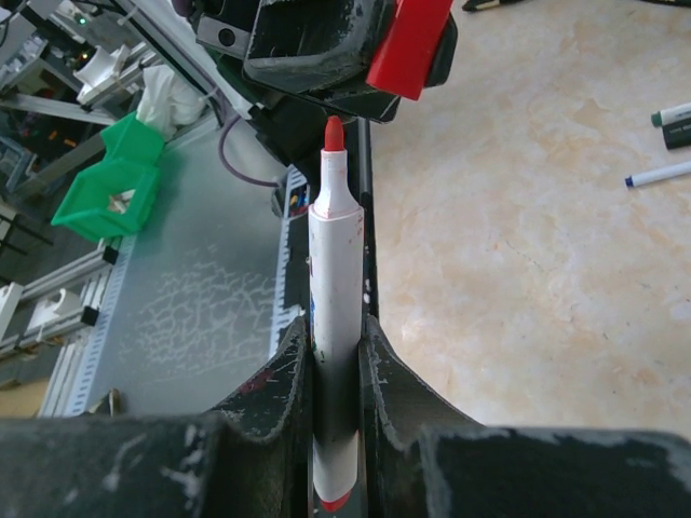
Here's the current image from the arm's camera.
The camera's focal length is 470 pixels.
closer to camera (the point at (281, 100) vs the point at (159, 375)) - The point at (281, 100)
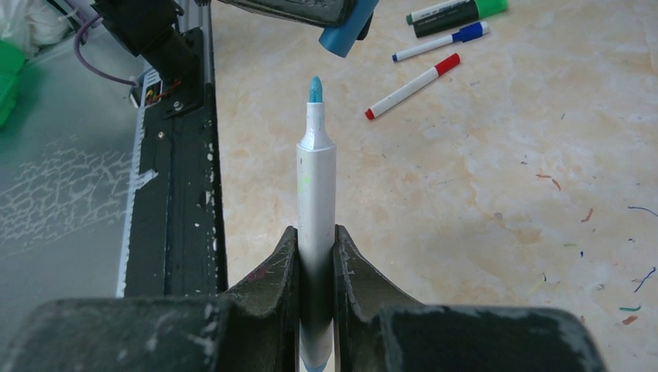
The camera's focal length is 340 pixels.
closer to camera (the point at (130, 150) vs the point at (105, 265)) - The point at (105, 265)
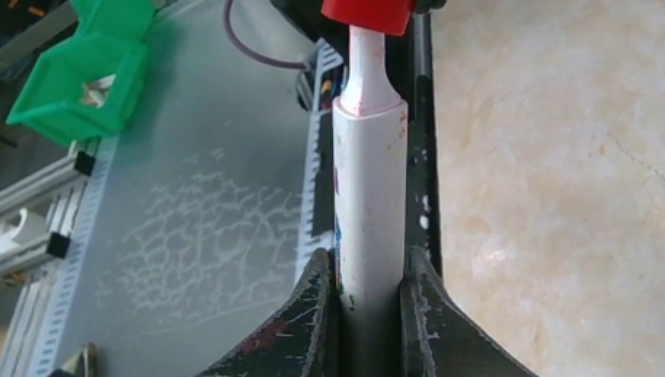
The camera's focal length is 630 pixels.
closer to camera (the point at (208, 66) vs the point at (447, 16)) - The point at (447, 16)
